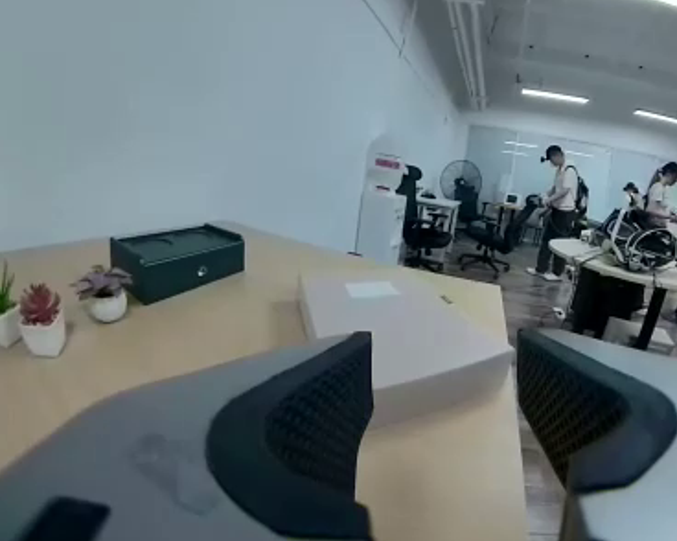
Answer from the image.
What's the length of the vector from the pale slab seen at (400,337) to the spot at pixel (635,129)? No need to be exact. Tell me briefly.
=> About 20 ft apart.
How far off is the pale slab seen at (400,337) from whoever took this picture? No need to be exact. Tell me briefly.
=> 1 ft.
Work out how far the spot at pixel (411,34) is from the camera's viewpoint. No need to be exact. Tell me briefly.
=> I'd say 6 ft.
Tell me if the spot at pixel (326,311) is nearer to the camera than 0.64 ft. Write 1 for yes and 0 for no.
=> 0
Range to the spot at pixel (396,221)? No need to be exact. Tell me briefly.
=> Looks like 7 ft.
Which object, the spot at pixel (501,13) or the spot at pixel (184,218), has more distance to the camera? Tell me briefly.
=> the spot at pixel (501,13)
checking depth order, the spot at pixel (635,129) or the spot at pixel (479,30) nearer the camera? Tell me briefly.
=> Closer: the spot at pixel (479,30)
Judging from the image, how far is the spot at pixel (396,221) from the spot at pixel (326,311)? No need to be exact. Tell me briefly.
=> My estimate is 6 ft.
